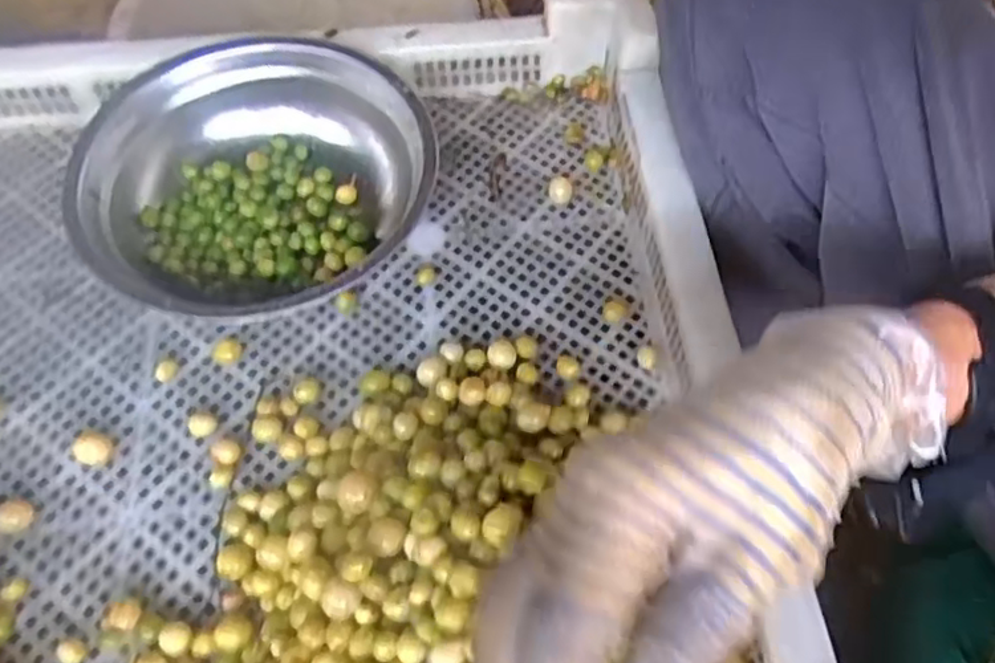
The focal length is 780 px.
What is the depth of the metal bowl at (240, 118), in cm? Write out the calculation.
Edge pixels: (65, 176), (435, 176)
Real size ≈ 20.2 cm
Size in pixels = 435 − 65 = 370 px
Depth = focal length × real size / size in pixels = 780 × 20.2 / 370 = 42.6 cm
